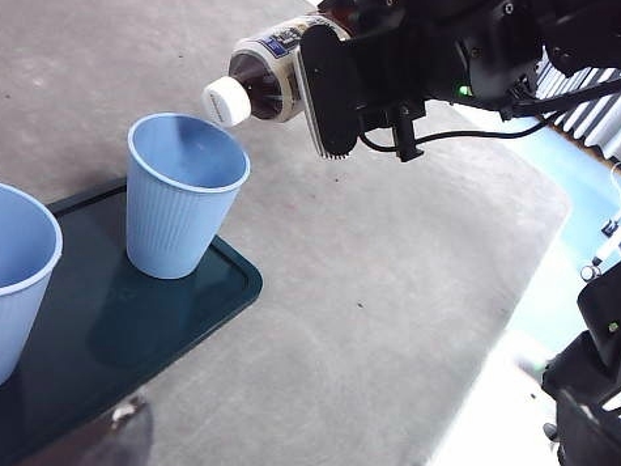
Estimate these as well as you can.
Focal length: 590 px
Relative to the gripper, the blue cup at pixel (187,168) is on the left.
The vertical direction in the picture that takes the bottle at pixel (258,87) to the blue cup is down.
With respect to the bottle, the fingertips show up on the right side of the frame.
